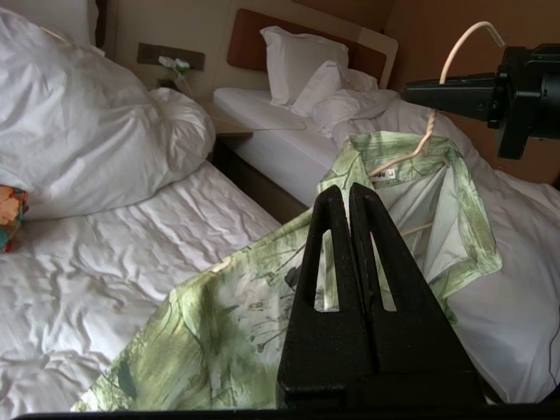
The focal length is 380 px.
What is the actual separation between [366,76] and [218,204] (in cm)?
170.5

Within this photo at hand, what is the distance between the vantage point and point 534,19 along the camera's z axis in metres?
1.952

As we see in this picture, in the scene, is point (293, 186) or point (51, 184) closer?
point (51, 184)

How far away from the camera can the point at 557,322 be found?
1081 mm

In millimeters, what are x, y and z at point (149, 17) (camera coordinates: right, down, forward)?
(-584, -868, 1757)

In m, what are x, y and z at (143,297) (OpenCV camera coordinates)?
(-0.259, 0.168, 0.739)

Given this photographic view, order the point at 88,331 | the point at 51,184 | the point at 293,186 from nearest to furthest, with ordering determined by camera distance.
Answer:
the point at 88,331
the point at 51,184
the point at 293,186

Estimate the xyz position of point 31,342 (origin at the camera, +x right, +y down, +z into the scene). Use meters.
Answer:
(-0.386, 0.207, 0.615)

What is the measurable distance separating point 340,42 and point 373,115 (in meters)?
0.884

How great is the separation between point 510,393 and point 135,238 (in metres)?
1.226

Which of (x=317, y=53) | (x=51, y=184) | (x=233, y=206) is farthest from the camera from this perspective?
(x=317, y=53)

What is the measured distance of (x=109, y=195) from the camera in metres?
0.912

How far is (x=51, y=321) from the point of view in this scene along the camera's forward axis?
0.653 m

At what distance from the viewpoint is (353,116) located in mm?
1826

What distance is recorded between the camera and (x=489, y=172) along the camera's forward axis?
1.801 meters

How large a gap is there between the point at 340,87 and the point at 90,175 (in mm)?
1470

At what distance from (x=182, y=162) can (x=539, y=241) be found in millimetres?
1255

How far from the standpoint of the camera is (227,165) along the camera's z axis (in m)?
2.201

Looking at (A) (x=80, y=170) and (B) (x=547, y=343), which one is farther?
(B) (x=547, y=343)

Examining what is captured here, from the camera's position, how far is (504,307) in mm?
1129

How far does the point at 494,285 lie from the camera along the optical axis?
1154mm

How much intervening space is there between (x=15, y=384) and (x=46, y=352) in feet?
0.190

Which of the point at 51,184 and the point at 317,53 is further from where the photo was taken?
the point at 317,53
